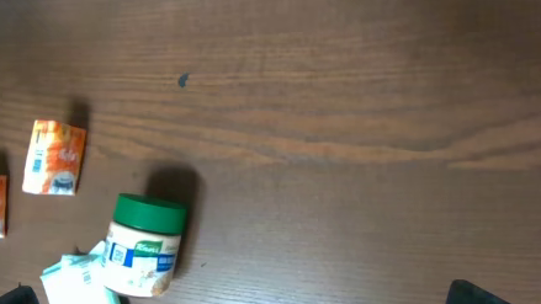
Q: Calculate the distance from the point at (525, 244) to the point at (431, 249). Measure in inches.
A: That's roughly 2.8 in.
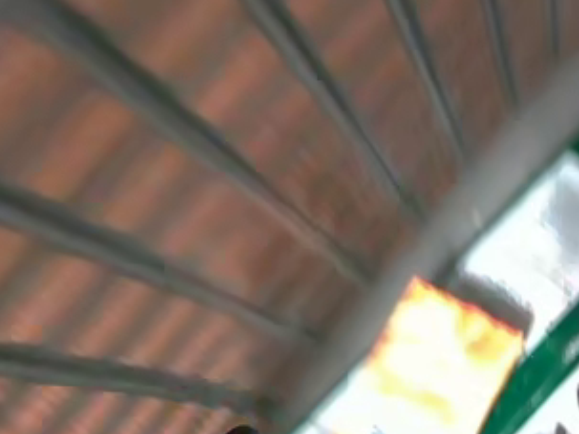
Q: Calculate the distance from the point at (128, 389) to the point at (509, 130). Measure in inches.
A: That's roughly 7.8 in.
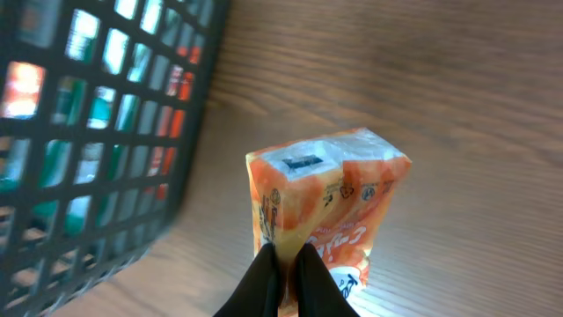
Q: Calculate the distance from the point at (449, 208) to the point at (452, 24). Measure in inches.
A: That's roughly 6.5 in.
